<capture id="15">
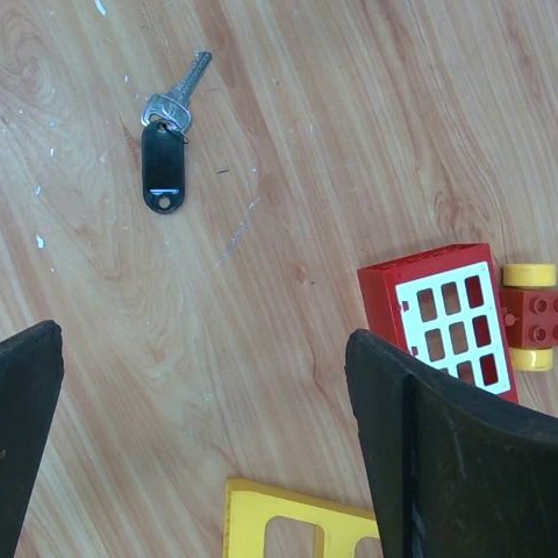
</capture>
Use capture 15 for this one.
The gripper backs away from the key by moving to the right.
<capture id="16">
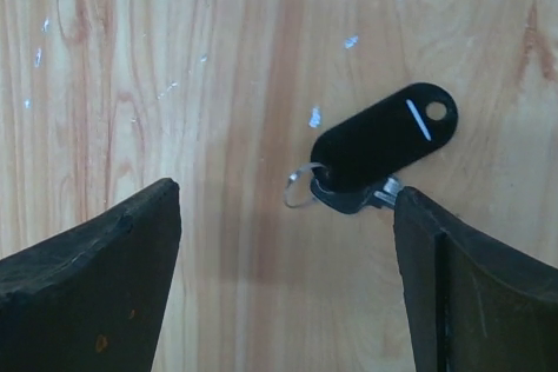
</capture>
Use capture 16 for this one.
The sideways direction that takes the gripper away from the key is left.
